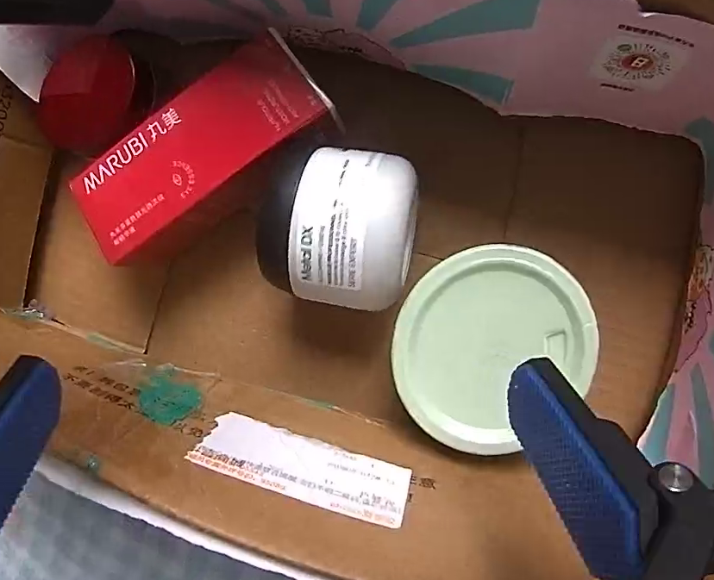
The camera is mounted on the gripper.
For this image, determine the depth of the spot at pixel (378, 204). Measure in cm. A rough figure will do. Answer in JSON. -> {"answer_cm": 16}
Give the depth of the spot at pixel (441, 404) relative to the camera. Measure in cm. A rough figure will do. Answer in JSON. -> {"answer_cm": 17}
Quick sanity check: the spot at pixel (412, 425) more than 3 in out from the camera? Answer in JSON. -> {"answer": true}
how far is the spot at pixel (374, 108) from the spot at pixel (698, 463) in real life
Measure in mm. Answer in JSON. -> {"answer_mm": 181}
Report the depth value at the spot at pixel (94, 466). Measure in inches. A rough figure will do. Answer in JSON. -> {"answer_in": 5}
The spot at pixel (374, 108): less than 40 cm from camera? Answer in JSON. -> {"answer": true}
